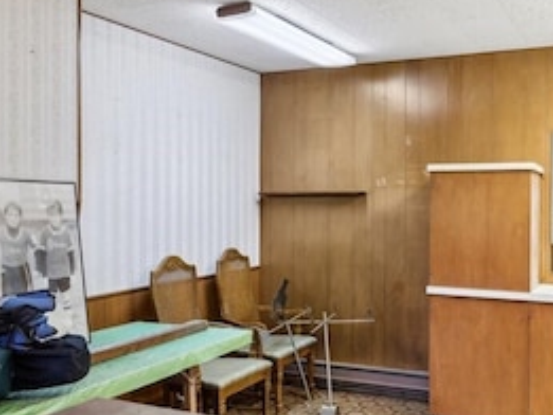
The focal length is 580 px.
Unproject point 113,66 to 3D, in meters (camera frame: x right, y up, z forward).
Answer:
(-1.04, 0.94, 4.01)

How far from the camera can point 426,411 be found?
423cm

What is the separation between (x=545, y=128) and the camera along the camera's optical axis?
4043mm

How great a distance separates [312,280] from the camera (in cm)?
511

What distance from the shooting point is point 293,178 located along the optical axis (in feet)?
17.0

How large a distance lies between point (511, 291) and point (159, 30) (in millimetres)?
3001

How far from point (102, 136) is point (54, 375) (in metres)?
1.98

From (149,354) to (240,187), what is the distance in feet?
7.89

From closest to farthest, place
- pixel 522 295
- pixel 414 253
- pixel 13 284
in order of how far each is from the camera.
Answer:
pixel 13 284 < pixel 522 295 < pixel 414 253

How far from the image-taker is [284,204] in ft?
17.3

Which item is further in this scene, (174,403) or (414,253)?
(414,253)

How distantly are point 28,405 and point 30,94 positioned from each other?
1649mm

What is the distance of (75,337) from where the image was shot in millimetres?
2473

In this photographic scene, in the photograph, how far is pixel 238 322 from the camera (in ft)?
14.9

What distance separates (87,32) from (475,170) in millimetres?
2667

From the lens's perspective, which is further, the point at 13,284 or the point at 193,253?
the point at 193,253

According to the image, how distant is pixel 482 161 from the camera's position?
4.31 metres

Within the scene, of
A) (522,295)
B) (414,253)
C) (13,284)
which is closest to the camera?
(13,284)

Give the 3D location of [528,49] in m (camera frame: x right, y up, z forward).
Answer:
(1.91, 1.19, 4.09)

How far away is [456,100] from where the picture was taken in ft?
14.5

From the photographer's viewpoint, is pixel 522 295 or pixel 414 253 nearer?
pixel 522 295

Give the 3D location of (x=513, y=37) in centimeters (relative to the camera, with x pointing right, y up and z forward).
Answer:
(168, 120, 383)

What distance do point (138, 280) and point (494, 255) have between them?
2462 mm
